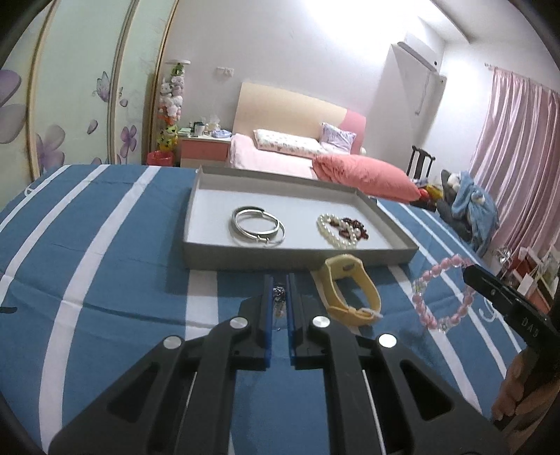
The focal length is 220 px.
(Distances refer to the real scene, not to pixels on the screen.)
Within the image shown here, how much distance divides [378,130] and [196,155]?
2.21m

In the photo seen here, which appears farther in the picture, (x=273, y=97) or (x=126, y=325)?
(x=273, y=97)

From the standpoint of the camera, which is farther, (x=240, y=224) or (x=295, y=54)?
(x=295, y=54)

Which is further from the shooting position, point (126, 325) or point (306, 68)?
point (306, 68)

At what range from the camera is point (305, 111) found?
2.03 m

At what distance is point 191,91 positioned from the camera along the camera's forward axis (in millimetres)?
1700

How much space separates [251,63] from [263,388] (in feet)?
7.74

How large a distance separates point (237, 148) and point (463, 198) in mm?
2101

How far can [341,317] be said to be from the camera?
18.6 centimetres

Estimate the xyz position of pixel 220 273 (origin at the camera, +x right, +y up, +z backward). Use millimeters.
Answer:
(-59, -45, -208)

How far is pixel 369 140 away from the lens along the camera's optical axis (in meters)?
2.43

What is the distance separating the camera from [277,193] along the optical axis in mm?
389

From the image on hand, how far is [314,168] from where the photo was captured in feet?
5.36

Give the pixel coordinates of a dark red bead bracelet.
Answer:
[355,225]

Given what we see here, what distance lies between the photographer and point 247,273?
0.22 metres

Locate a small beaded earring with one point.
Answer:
(279,291)

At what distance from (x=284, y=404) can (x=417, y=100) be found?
3451 millimetres

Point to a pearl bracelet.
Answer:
[334,231]

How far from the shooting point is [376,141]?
8.038 feet

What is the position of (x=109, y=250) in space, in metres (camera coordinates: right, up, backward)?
(-0.190, -0.024, -0.184)

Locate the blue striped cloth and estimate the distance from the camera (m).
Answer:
(105, 280), 0.154 m
